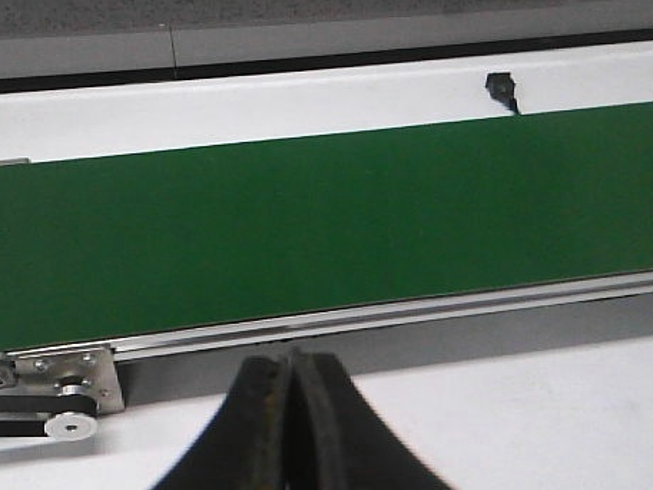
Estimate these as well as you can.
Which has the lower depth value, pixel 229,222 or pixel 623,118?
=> Pixel 229,222
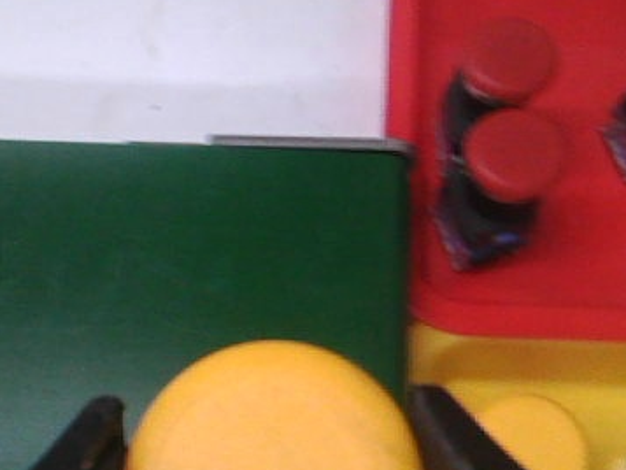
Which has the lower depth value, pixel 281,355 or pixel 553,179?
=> Pixel 281,355
